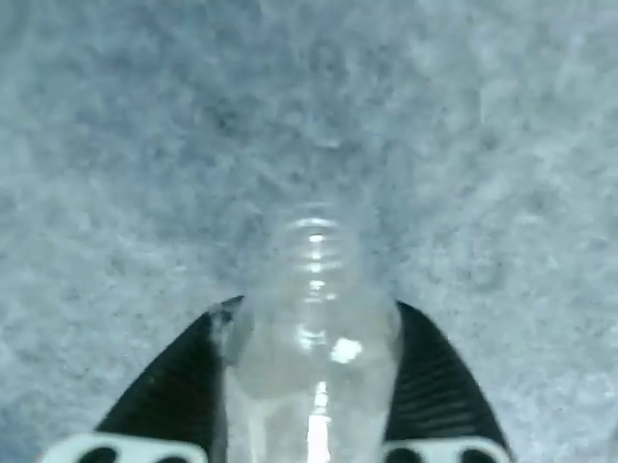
From the camera, how far is point (563, 121)?
a) 1.9 inches
b) 16.4 inches
c) 3.9 inches
d) 8.0 inches
Answer:
c
What's the range from the camera to point (139, 424)?
a) 3.1 inches
b) 6.6 inches
Answer:
a
Point (139, 424) is how far from point (509, 276)?
a) 3.8 inches
b) 8.0 inches
c) 5.5 inches
Answer:
a
What's the z-distance of point (509, 276) from the camera?
a) 26.1 inches
b) 14.7 inches
c) 4.7 inches
d) 8.3 inches
Answer:
c
